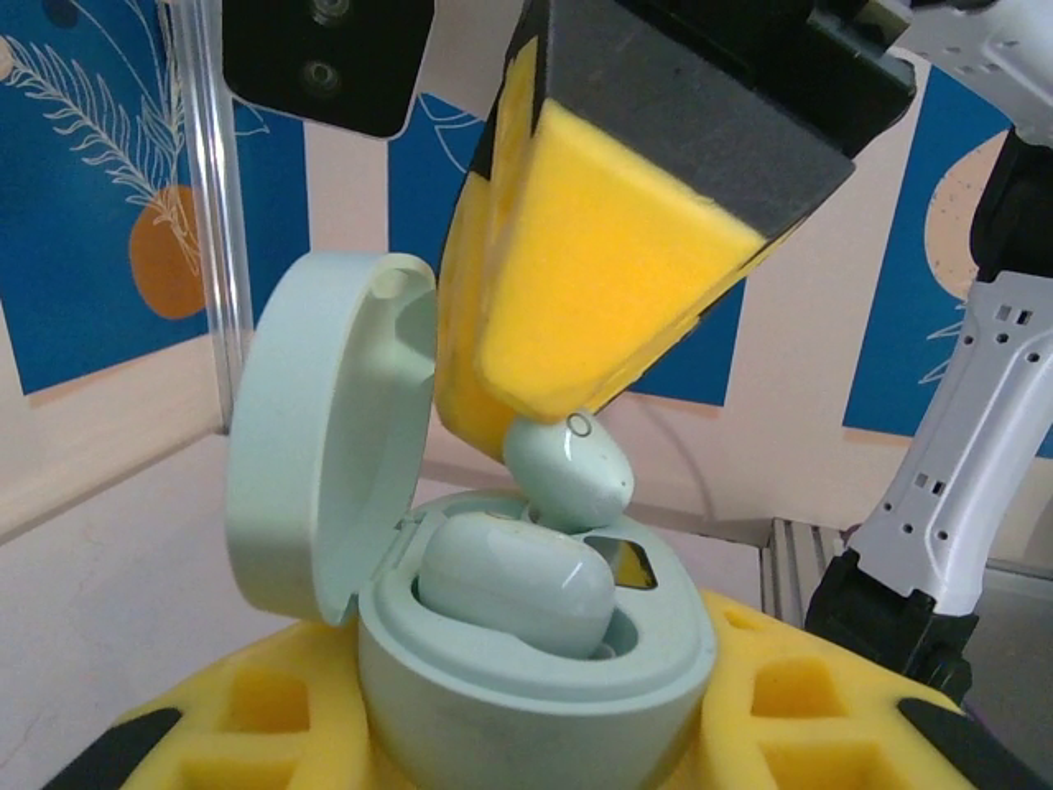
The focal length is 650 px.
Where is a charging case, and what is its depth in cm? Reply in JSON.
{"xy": [473, 708], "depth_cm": 6.0}
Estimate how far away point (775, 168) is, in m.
0.09
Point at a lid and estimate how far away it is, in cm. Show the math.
Position in the image: (320, 555)
Edges: (291, 616), (364, 255)
Span in pixels = √((364 - 291)² + (616 - 255)²) = 368 px
Real span ≈ 4.1 cm
Depth = focal length × real span / span in pixels = 650 × 4.1 / 368 = 7.2 cm
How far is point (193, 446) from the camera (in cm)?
82.4
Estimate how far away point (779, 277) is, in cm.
66.0
